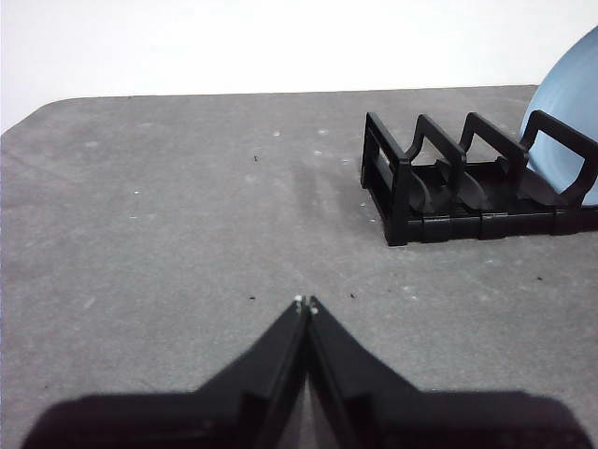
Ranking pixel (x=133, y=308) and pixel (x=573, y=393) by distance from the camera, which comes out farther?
Pixel (x=133, y=308), I'd say.
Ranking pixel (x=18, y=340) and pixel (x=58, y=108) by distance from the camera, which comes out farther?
Pixel (x=58, y=108), I'd say.
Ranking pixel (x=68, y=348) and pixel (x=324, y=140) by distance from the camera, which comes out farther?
Pixel (x=324, y=140), I'd say.
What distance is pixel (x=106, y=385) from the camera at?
Close to 9.7in.
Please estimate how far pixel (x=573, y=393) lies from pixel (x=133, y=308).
It's about 11.2in.
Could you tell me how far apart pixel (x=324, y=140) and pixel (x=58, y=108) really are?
That's roughly 17.3in.
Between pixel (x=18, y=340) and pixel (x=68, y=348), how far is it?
roughly 1.4in
